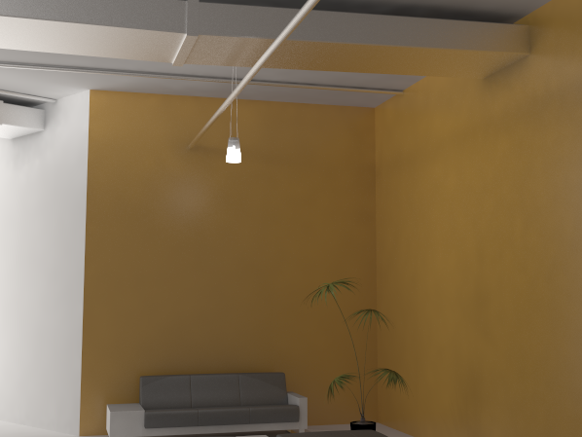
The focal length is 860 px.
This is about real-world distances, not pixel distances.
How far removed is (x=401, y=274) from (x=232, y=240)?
2.35 meters

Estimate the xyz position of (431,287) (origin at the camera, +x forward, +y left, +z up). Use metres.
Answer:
(10.47, -1.71, -0.84)

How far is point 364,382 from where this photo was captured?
479 inches

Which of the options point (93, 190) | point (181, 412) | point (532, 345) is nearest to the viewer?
point (532, 345)

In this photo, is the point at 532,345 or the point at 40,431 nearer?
the point at 532,345

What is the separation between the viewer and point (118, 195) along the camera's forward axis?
454 inches

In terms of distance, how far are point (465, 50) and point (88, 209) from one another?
5.62m

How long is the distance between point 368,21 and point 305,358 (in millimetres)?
5557

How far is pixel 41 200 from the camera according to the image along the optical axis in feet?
40.2

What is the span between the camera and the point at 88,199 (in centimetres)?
1142

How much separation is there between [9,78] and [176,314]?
12.2 feet

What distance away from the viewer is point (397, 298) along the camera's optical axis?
37.8ft

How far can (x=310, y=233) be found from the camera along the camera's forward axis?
1214cm

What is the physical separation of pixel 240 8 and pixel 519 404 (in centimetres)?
461

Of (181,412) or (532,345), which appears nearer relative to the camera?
(532,345)

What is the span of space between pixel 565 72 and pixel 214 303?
5875 mm

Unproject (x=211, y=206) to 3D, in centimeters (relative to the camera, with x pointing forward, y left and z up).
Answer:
(1182, 108, 16)

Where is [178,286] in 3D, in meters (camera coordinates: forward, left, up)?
(11.61, 1.50, -0.91)

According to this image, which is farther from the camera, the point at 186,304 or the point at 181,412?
the point at 186,304

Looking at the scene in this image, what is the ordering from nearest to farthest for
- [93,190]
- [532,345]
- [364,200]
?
[532,345] → [93,190] → [364,200]

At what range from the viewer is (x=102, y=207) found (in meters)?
11.5

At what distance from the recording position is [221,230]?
11.8 meters

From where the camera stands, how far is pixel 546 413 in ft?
26.0
